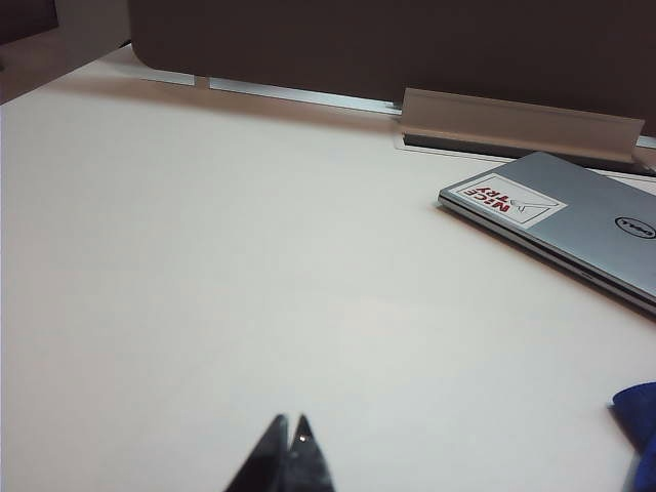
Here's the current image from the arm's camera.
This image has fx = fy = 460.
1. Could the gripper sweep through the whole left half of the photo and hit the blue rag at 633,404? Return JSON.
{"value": "no"}
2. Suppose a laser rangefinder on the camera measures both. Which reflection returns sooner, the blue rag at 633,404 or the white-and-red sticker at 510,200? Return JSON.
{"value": "the blue rag"}
